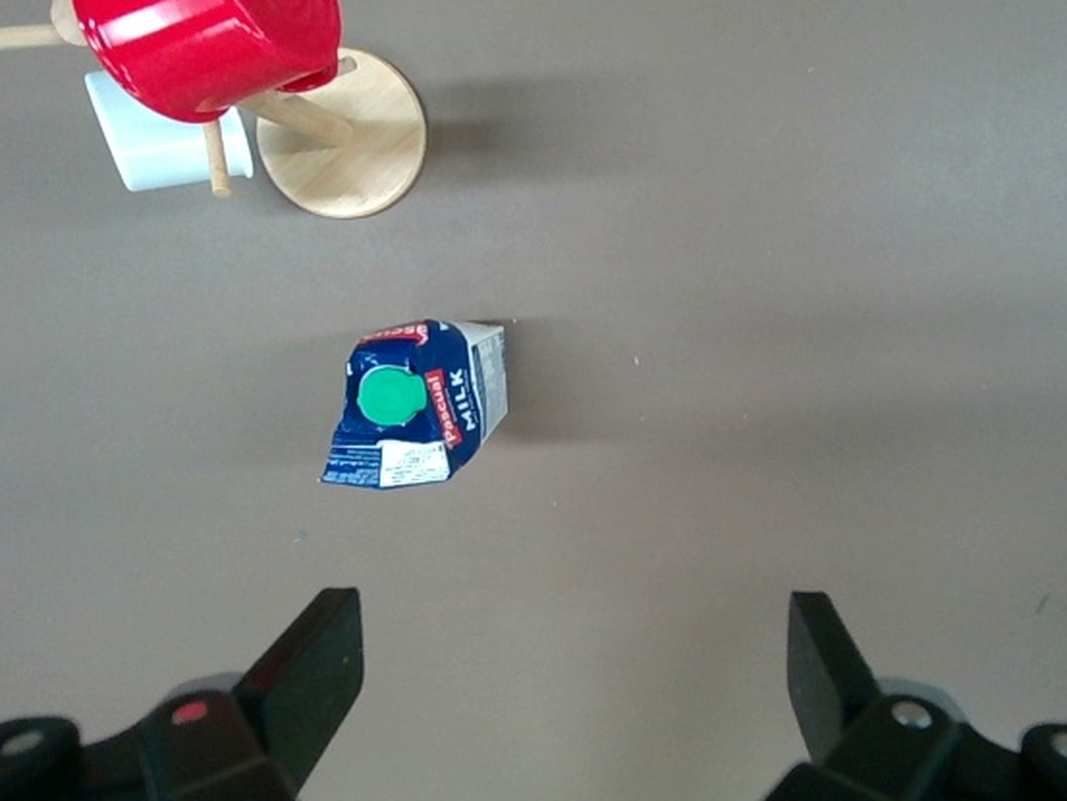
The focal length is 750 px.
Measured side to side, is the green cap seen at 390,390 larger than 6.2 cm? no
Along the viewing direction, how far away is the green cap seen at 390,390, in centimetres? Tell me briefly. The distance from the camera to the green cap seen at 390,390 is 40.1 cm.
